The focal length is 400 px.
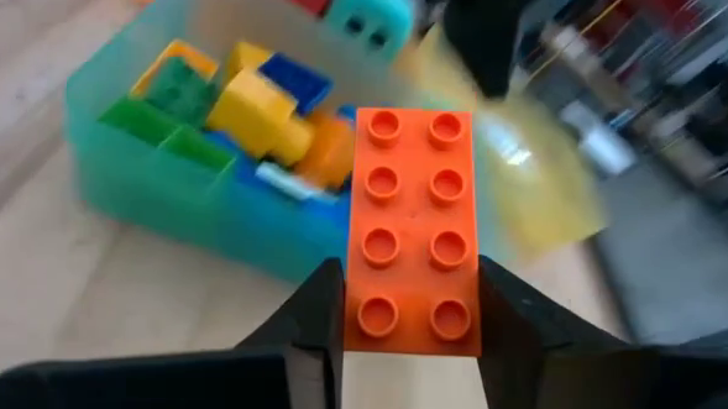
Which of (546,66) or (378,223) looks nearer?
(378,223)

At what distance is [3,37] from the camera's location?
8.75 inches

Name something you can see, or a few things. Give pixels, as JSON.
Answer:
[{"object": "see-through teal plastic tray", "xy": [153, 199]}]

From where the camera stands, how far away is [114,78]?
19.2 cm

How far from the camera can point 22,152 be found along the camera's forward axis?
7.60 inches

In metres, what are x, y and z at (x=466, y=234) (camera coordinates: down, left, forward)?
(0.007, -0.024, 0.092)

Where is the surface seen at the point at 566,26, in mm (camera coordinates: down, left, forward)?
(-952, -1084, 2136)

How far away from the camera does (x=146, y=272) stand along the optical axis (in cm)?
19.3

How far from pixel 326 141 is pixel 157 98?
0.10 metres

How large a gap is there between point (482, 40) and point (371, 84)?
0.449 feet

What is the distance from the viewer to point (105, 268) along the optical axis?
0.18m

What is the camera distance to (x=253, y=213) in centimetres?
18.5

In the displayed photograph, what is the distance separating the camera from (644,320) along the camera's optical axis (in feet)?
8.05

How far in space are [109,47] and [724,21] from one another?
545.5 centimetres

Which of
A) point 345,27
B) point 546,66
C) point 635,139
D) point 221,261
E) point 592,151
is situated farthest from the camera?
point 546,66

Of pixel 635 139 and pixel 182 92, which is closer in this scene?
pixel 182 92

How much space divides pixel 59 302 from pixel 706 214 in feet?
18.02

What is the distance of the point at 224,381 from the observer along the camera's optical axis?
0.117 ft
